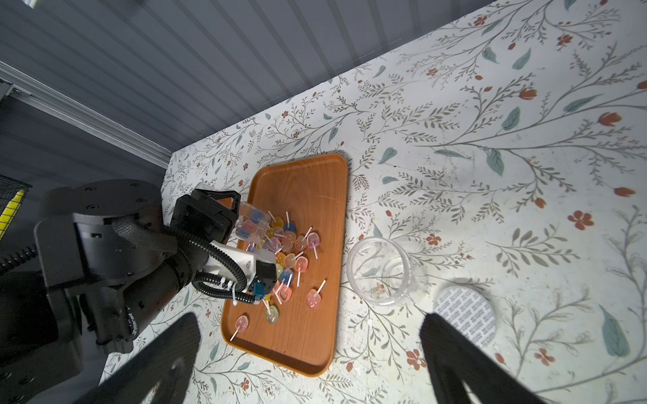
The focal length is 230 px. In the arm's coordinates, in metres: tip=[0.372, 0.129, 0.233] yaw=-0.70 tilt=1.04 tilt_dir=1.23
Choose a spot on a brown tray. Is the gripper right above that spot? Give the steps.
Brown tray: pixel (302, 187)
Going straight down, the gripper lands at: (409, 325)
Gap right in the picture ~ -0.146 m
Gap up in the picture ~ 0.206 m
Picture right, in the arm's axes = (cos(yaw), sin(yaw)) = (cos(-0.70), sin(-0.70)) = (0.765, -0.644)
Picture up, in the arm's axes = (-sin(yaw), cos(yaw)) = (0.644, 0.765)
Move = gap right * picture right + gap up * picture up = -0.146 * (0.765, -0.644) + 0.206 * (0.644, 0.765) = (0.021, 0.252) m
Goal = tip + move = (0.372, 0.129) + (0.021, 0.252) = (0.393, 0.381) m
Distance to move = sqrt(0.021**2 + 0.252**2) = 0.253 m
Lined up (within 0.02 m)? 0.253 >= 0.02, so no
